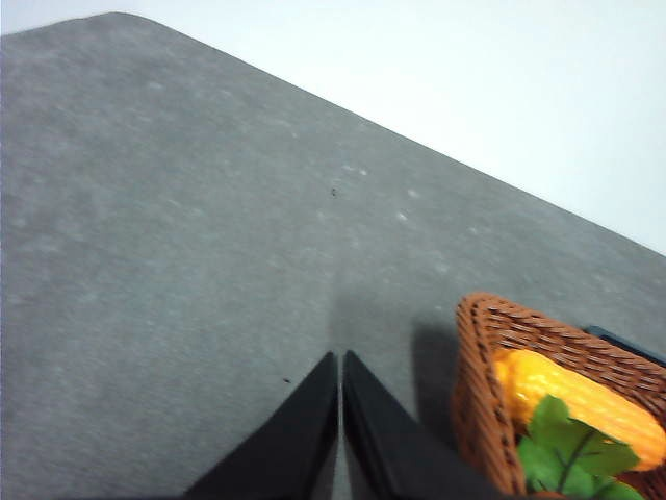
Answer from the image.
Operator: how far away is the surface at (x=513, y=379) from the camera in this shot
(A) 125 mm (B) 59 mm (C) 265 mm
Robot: (C) 265 mm
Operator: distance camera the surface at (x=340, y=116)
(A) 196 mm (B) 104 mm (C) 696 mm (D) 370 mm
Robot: (C) 696 mm
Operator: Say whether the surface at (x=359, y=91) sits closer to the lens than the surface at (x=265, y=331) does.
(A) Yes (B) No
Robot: (B) No
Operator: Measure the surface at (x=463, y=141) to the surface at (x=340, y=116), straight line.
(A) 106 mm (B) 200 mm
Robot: (B) 200 mm
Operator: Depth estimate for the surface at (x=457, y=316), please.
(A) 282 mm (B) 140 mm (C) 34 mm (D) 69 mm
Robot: (A) 282 mm
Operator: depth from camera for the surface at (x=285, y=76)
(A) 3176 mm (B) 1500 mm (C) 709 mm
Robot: (C) 709 mm
